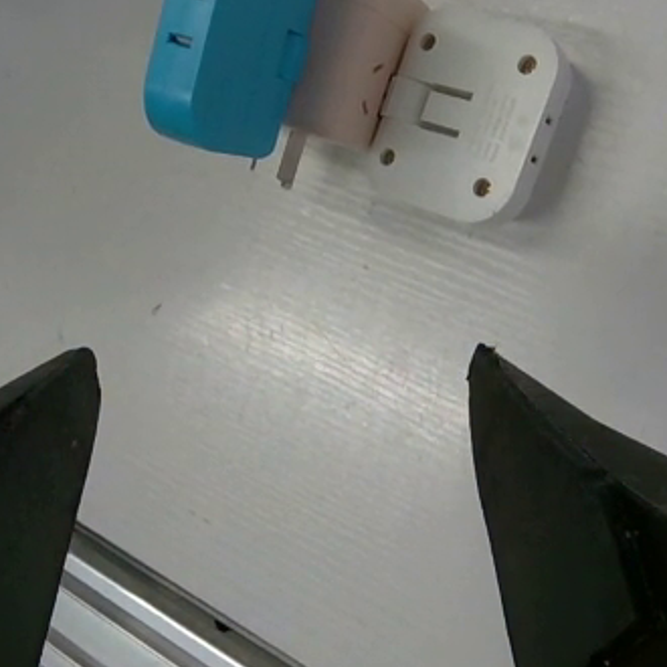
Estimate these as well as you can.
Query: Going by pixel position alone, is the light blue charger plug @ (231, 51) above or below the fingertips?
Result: Above
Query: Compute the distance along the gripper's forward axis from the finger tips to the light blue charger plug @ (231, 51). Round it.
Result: 10 cm
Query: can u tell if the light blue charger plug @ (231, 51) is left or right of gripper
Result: Left
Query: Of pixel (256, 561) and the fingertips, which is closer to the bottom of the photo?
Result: Pixel (256, 561)
